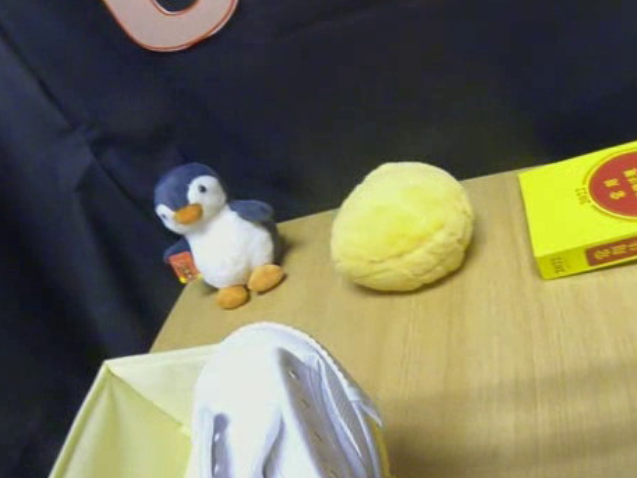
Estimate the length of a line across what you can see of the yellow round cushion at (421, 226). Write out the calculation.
Physical span: about 15.1 cm
Edge pixels: (332, 226), (471, 226)
Span in the image = 471 - 332 = 139 px
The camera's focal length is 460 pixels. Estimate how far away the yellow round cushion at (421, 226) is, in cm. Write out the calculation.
Depth = focal length * physical span / span in the image = 460 * 15.1 / 139 = 50.0 cm
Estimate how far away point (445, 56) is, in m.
0.56
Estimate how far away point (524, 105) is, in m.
0.58
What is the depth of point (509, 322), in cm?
43.0
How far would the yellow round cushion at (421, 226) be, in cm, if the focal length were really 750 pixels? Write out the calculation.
Depth = focal length * physical span / span in the image = 750 * 15.1 / 139 = 81.5 cm
